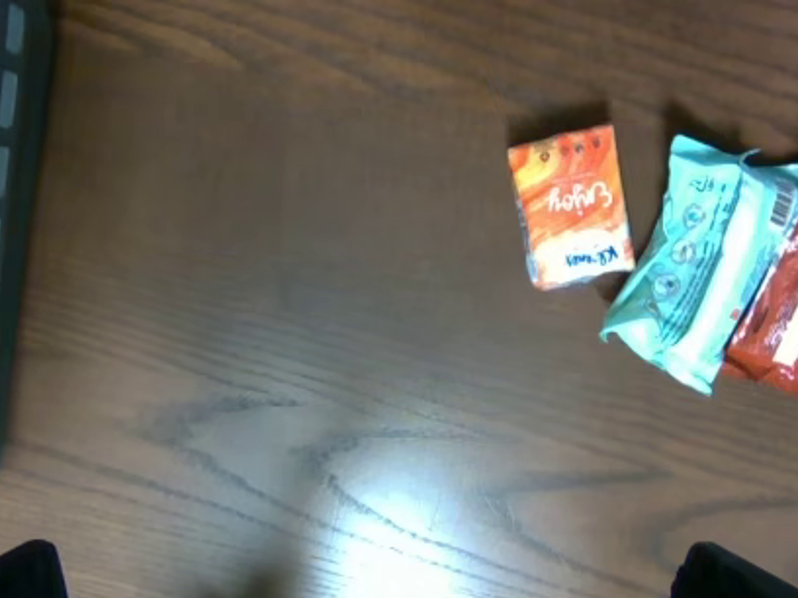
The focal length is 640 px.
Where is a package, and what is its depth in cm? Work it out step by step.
Position in the image: (734, 202)
Endpoints: (663, 367), (744, 155)
Apparent span = √((744 − 663)² + (367 − 155)²) = 227 px
Physical span ≈ 11.5 cm
Distance = focal length × physical span / apparent span = 640 × 11.5 / 227 = 32.4 cm
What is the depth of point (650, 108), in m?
0.336
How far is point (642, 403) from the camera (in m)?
0.366
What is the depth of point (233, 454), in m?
0.394
